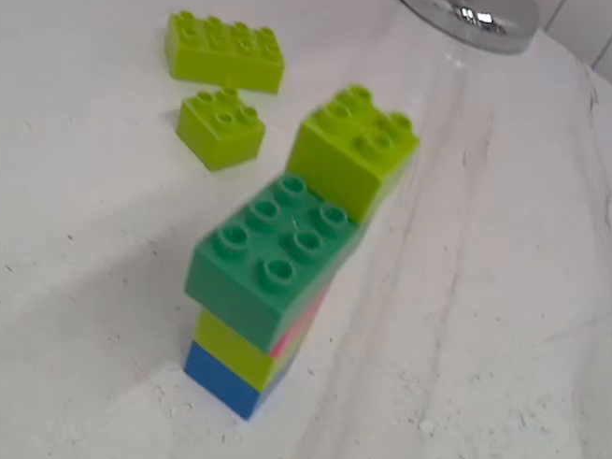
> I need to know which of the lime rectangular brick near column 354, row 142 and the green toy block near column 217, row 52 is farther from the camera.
The green toy block sits farther back.
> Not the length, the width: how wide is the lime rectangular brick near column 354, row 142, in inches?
Somewhere near 1.3 in.
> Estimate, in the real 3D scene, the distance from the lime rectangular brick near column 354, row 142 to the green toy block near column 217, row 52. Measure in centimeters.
Best guess: 18.5 cm.
